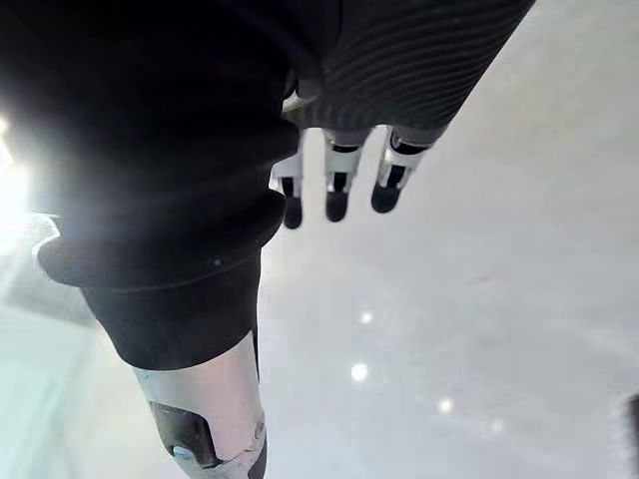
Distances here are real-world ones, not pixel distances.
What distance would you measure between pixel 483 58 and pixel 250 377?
92 millimetres

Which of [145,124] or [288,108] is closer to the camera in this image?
[145,124]

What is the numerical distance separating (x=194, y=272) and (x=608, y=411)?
8.77 inches

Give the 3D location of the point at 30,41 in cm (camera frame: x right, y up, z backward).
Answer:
(-3.0, 2.2, -3.2)

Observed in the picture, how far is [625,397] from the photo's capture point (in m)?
0.16

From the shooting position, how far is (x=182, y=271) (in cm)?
5.4

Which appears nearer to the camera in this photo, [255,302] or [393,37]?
[393,37]

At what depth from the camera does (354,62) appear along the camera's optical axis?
6.0 centimetres

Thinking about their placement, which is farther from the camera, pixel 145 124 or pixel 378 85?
pixel 378 85

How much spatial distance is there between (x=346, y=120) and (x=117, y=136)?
59 millimetres

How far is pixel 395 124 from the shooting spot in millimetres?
84

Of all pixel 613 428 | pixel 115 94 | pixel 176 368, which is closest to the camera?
pixel 115 94

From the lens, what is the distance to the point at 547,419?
0.573ft

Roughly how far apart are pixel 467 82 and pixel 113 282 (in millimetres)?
85

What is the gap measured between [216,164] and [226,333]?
3.6cm

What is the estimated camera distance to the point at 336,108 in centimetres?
7.7

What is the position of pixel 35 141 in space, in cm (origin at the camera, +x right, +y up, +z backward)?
(-3.7, 1.5, -4.0)

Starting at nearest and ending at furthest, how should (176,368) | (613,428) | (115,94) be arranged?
(115,94) < (176,368) < (613,428)

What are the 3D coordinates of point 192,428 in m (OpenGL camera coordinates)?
(-0.028, -0.042, -0.072)

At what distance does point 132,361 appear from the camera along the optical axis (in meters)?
0.07

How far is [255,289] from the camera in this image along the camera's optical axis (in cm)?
7.6

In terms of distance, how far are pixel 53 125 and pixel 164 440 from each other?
80 mm

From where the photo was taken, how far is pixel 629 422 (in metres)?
0.15
